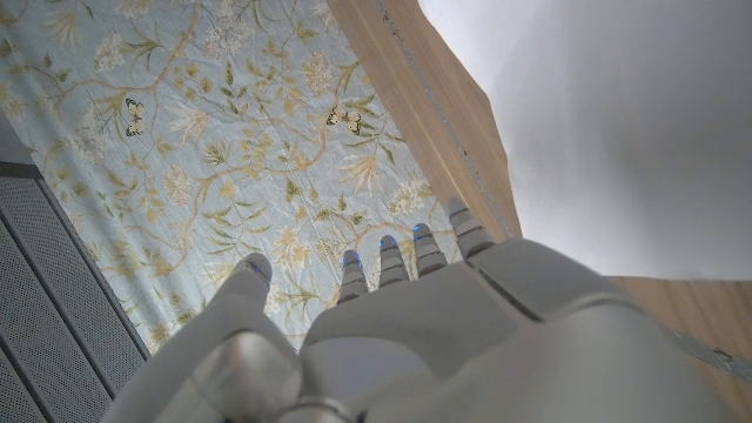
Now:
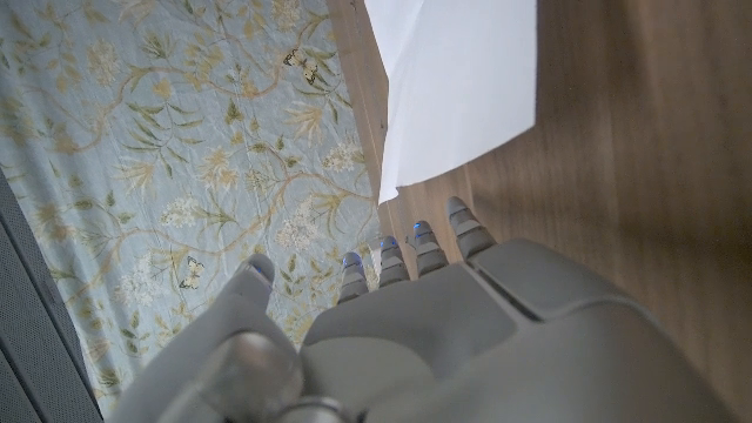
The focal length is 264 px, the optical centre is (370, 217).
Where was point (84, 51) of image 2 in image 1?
[162, 181]
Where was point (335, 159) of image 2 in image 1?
[401, 201]
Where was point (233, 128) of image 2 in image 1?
[294, 204]
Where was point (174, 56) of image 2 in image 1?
[231, 157]
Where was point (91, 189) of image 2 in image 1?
[187, 302]
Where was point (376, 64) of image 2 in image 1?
[444, 85]
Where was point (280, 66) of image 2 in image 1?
[324, 129]
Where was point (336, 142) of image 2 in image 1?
[398, 183]
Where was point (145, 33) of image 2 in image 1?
[204, 146]
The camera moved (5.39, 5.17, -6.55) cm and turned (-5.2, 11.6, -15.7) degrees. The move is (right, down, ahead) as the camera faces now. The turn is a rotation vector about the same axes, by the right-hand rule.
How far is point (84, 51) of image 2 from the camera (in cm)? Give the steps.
Match in image 1: (162, 181)
Lens distortion: small, but non-square pixels can throw off triangulation
Estimated depth: about 58.0 cm
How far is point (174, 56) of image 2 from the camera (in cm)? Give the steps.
Match in image 1: (231, 157)
Lens distortion: small, but non-square pixels can throw off triangulation
Estimated depth: about 60.6 cm
